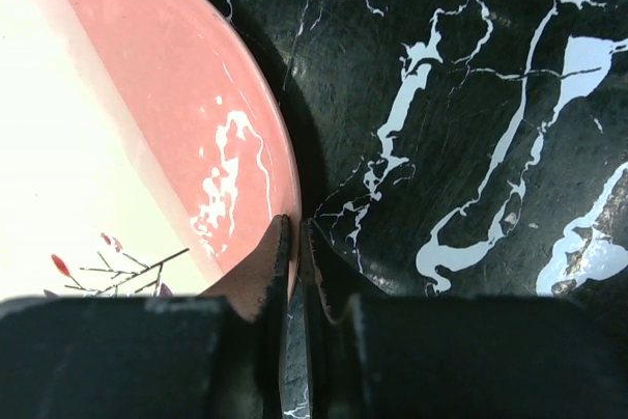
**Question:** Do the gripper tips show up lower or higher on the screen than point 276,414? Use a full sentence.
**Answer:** In the photo, the gripper tips appear higher than point 276,414.

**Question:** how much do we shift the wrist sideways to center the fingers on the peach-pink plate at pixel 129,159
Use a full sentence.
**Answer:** Measured sideways from the fingers, the position of the peach-pink plate at pixel 129,159 is 6.9 cm left.

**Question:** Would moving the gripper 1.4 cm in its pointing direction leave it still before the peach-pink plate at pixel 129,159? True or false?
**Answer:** True.

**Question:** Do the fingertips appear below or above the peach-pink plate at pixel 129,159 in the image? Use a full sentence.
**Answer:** In the image, the fingertips are below the peach-pink plate at pixel 129,159.

